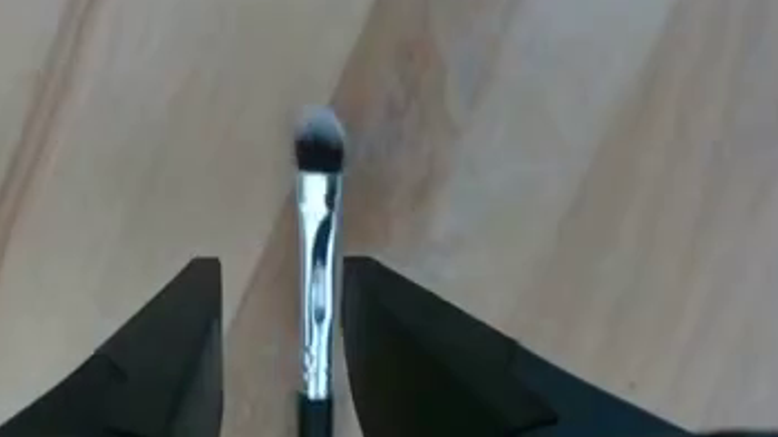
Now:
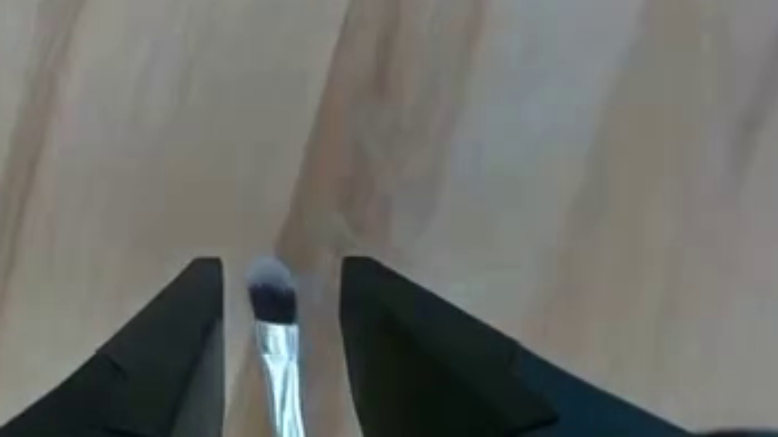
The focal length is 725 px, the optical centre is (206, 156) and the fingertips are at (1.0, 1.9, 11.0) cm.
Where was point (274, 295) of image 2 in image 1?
[325, 148]
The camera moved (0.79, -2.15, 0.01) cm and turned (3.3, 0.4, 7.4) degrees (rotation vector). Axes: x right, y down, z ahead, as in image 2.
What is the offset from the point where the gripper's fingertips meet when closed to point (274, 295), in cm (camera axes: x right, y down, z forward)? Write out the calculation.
In image 1: (325, 148)
Lens distortion: small
With the camera's turn undone = (325, 148) rotated by (-3.3, -0.4, -7.4) degrees = (321, 175)
Shift in y = 175 - 295 = -120 px
Pixels from centre = 175 - 156 = 19 px
Depth = (focal length * move down - pixels from centre * move ahead) / shift = (725 * (-2.15) - 19 * 0.01) / (-120) = (-1558.75 - 0.19) / (-120) = -1558.94 / (-120) = 13.0 cm
Right of the camera = (x - centre x) * depth / focal length = (274 - 206) * 13.0 / 725 = 1.2 cm
Down from the camera = (y - centre y) * depth / focal length = (295 - 156) * 13.0 / 725 = 2.5 cm
Offset = (right, down, depth) - fingertips = (1.2, 2.5, 13.0) - (1.0, 1.9, 11.0) = (0.2, 0.6, 2.0) cm
Between the fingers? no
